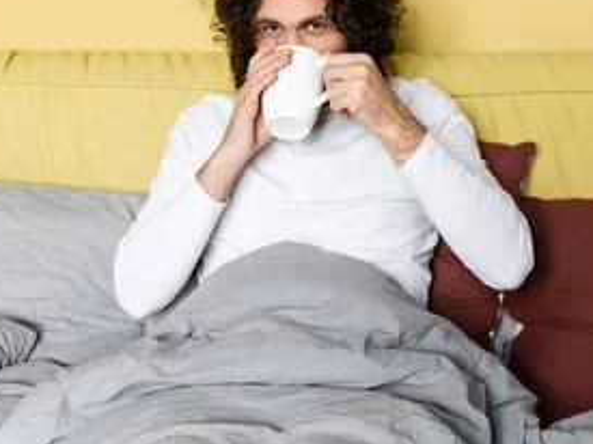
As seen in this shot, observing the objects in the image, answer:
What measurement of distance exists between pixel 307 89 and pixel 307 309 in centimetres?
30

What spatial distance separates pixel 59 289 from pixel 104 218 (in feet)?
0.46

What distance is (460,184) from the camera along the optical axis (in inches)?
57.8

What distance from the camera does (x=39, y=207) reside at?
1766 millimetres

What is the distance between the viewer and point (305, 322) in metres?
1.38

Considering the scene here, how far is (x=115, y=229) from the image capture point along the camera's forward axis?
5.70ft

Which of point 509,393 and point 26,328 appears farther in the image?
point 26,328

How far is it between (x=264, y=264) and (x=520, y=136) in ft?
1.85

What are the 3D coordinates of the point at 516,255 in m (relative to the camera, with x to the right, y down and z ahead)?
(0.32, 0.05, 1.51)

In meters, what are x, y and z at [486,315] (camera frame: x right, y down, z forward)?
(0.29, 0.14, 1.61)

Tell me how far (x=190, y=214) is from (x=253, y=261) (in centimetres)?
12

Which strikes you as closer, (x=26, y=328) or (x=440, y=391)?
(x=440, y=391)

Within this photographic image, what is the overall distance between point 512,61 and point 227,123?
533 millimetres

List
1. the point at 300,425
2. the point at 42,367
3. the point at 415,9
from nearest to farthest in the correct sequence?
the point at 300,425
the point at 42,367
the point at 415,9

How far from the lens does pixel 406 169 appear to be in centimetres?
147

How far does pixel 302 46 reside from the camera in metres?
1.51

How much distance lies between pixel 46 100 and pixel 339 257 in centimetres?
72

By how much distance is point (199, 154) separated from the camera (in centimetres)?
164

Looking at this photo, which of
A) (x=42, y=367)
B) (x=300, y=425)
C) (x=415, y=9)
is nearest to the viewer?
(x=300, y=425)

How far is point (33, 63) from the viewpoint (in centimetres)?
191

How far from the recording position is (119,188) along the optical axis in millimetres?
1875

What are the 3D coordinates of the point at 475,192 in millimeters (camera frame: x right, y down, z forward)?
(253, -42, 1479)

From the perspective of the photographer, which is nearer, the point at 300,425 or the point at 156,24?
the point at 300,425
